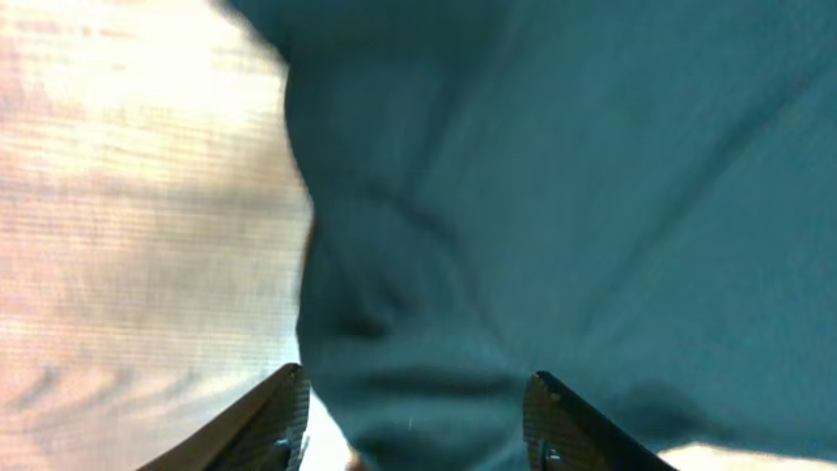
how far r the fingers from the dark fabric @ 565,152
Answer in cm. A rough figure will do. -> Close to 13 cm.
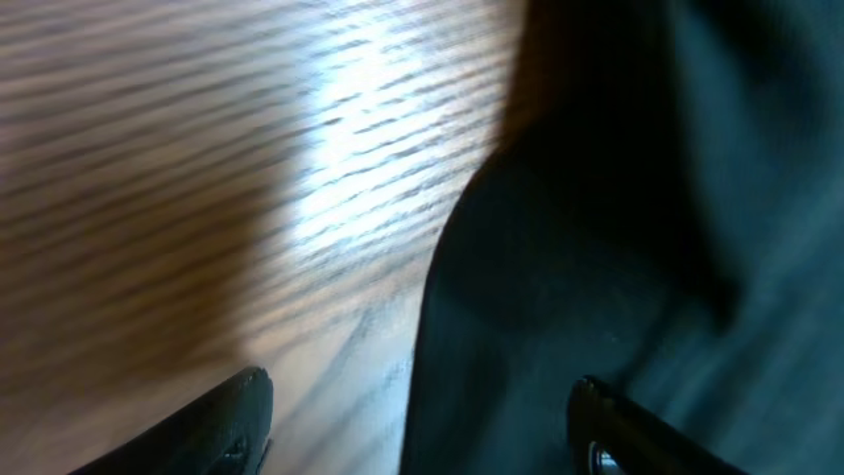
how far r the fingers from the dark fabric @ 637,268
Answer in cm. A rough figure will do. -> Close to 9 cm.
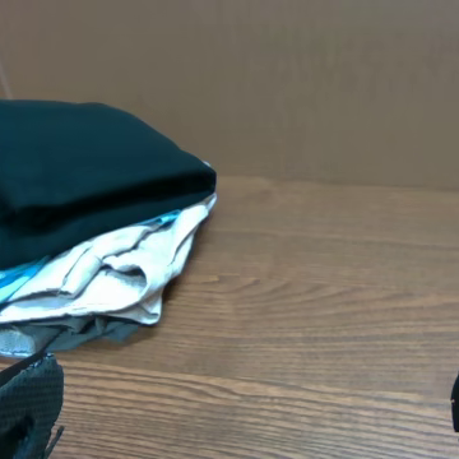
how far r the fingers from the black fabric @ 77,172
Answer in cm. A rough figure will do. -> Close to 29 cm.
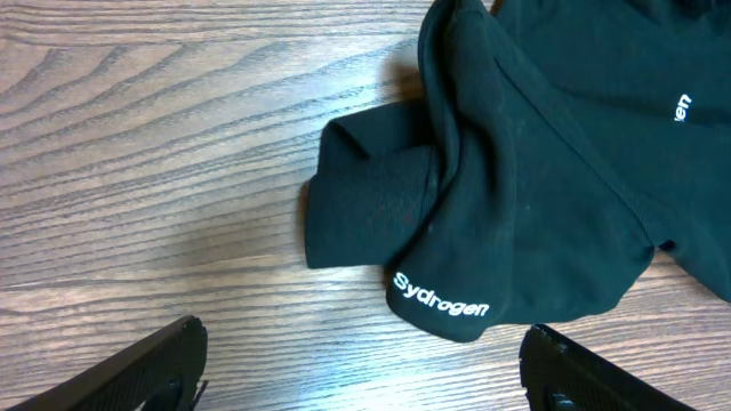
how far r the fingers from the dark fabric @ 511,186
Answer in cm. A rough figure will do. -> Close to 10 cm.
